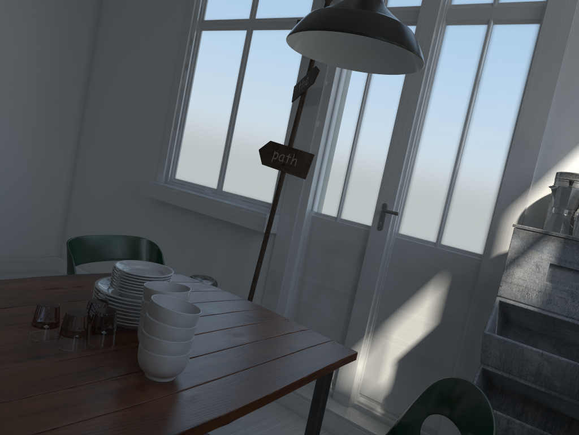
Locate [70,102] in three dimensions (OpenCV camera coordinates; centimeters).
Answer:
(-228, -129, 522)

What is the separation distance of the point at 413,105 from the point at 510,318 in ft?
4.71

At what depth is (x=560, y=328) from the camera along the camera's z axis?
6.78 feet

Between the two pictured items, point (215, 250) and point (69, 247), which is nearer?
point (69, 247)

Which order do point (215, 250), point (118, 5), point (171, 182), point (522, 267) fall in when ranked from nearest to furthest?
point (522, 267), point (215, 250), point (171, 182), point (118, 5)

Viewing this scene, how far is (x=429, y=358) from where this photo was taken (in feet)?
9.87

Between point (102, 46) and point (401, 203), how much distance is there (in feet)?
12.2

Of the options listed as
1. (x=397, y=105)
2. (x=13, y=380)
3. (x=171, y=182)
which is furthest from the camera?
(x=171, y=182)

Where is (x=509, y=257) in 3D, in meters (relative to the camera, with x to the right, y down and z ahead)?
(0.93, 0.13, 2.11)

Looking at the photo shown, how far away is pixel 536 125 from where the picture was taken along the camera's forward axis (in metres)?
2.65

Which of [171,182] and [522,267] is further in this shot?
[171,182]

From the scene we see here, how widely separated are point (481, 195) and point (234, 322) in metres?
1.70

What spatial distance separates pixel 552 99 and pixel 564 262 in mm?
1055

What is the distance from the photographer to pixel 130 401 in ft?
3.98

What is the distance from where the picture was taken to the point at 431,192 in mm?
3062

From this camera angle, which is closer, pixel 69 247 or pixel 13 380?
pixel 13 380

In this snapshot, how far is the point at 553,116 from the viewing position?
262cm

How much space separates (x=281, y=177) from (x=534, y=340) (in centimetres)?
185

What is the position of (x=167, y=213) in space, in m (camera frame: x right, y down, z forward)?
(-1.09, -0.11, 4.45)

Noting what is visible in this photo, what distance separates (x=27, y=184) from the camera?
5.06 meters

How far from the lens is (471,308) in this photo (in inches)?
111

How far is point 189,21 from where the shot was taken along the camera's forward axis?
4354 mm

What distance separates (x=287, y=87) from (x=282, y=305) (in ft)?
5.32
